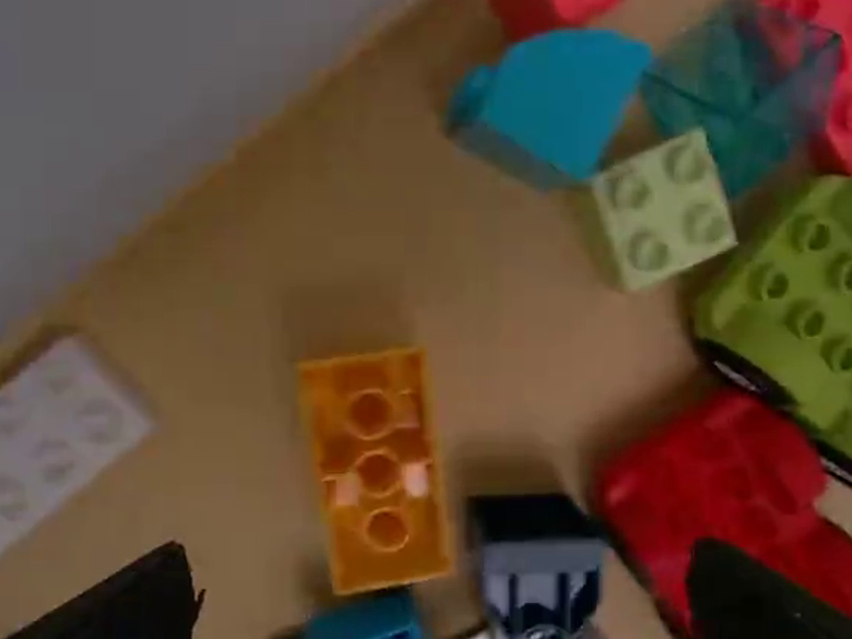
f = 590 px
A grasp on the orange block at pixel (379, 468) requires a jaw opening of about 3.1 cm.
